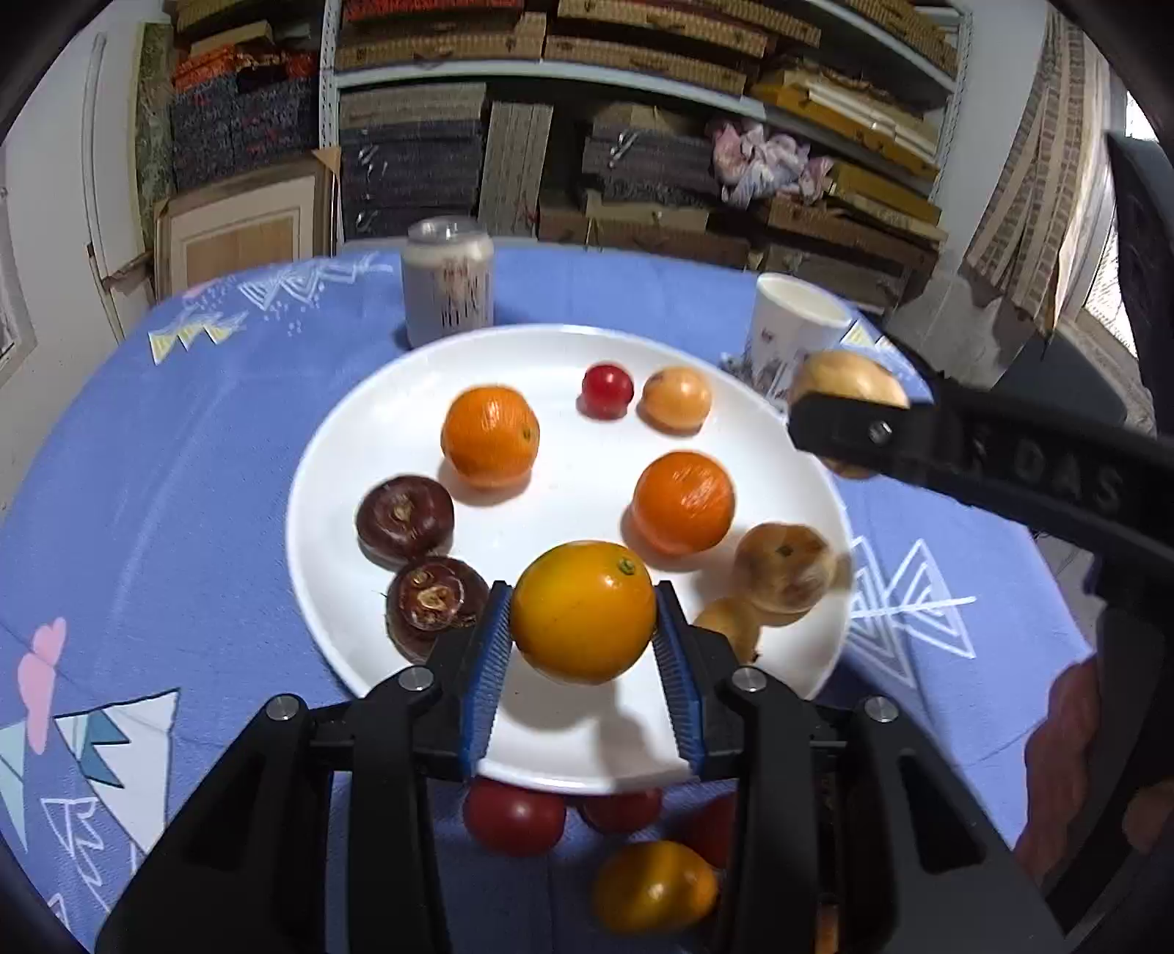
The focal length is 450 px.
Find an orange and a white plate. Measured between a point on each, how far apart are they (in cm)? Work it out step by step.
Orange: at (491, 425), depth ≈ 18.8 cm
White plate: at (593, 740), depth ≈ 13.4 cm
Difference across the image ≈ 11.8 cm
Depth difference = 18.8 - 13.4 = 5.4 cm
Total distance = √(difference across the image² + depth difference²) = √(11.8² + 5.4²) = 13.0 cm
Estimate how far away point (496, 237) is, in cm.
111.9
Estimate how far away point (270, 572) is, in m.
0.17
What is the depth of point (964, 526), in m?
0.25
